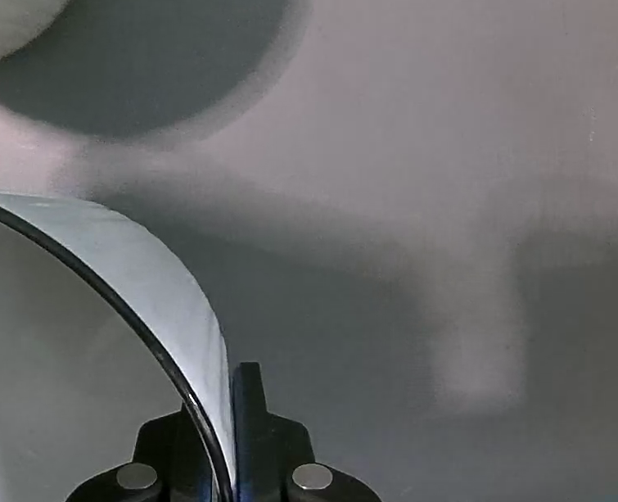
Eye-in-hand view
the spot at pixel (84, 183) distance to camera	142 mm
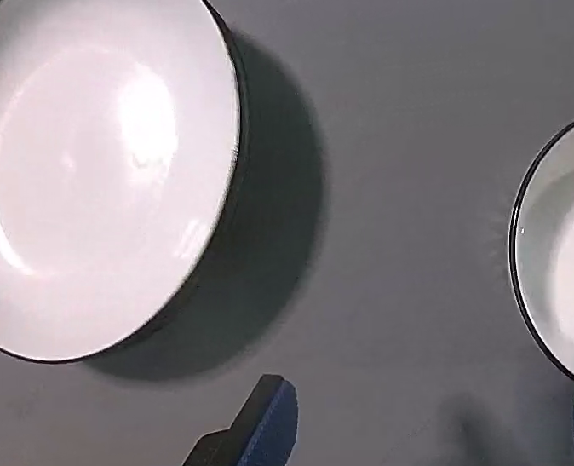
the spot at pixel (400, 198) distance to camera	203 mm
